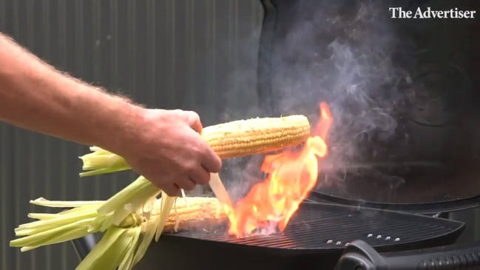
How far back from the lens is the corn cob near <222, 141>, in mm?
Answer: 1202 mm
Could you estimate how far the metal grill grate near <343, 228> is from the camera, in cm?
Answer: 130.1 cm
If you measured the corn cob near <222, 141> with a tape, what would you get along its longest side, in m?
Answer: 0.289 m
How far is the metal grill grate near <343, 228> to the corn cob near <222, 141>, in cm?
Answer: 22.2 cm
